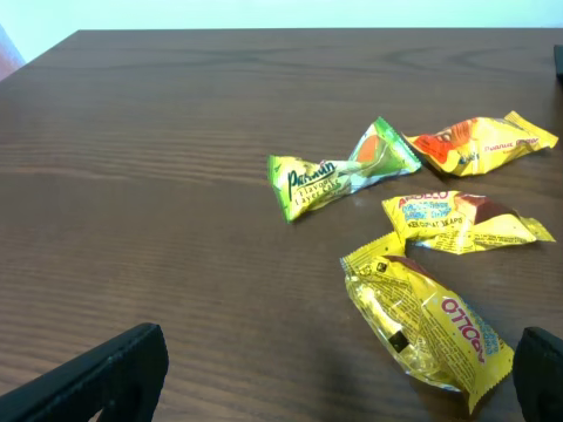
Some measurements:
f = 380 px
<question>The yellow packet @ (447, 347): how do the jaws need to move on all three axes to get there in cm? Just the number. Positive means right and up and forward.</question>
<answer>(5.9, -8.0, 7.7)</answer>
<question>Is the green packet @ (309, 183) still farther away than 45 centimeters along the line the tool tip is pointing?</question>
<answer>No</answer>
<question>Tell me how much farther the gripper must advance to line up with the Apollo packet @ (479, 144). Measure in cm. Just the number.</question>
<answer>23.3</answer>
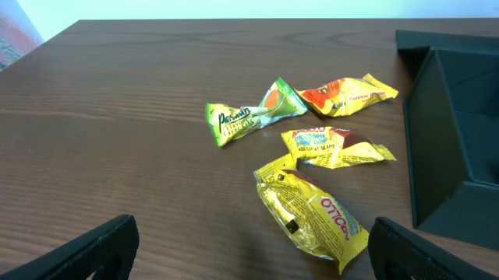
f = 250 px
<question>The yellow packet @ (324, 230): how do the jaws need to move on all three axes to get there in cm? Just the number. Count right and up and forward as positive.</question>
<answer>(5.9, -8.0, 7.7)</answer>
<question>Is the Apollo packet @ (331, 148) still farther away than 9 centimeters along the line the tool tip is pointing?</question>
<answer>Yes</answer>
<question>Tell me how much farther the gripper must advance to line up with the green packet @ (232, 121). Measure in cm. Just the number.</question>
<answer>20.2</answer>
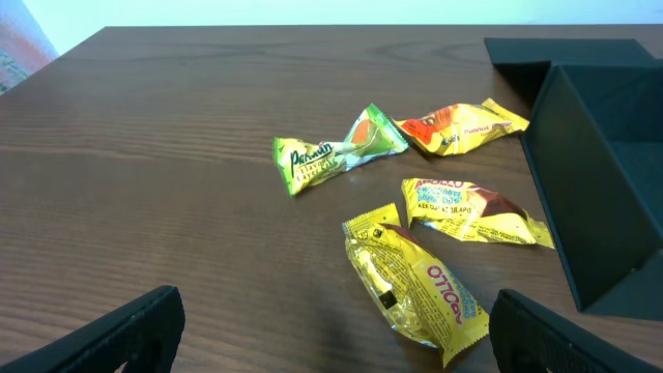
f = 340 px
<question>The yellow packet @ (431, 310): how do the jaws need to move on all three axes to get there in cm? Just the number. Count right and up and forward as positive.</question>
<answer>(5.9, -8.1, 7.6)</answer>
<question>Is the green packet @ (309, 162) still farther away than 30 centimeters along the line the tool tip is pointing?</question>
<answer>No</answer>
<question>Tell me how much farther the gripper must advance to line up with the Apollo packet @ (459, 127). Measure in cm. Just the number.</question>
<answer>23.3</answer>
